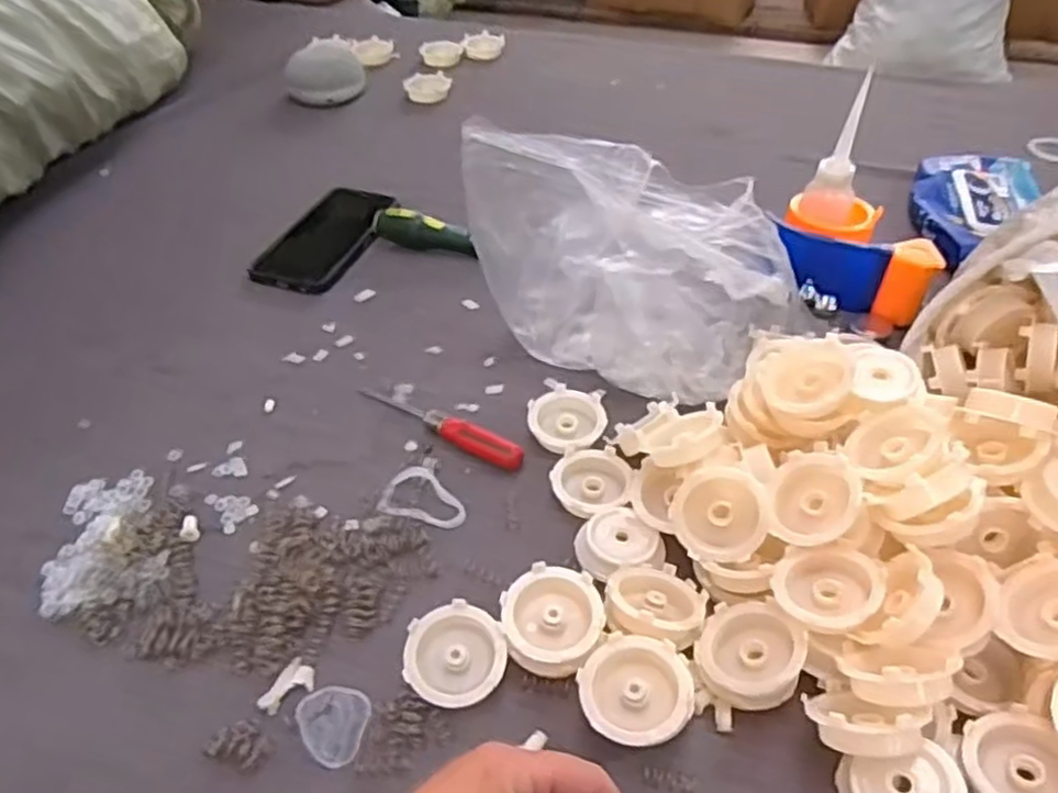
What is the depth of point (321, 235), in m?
0.71
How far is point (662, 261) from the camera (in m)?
0.50
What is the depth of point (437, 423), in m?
0.54
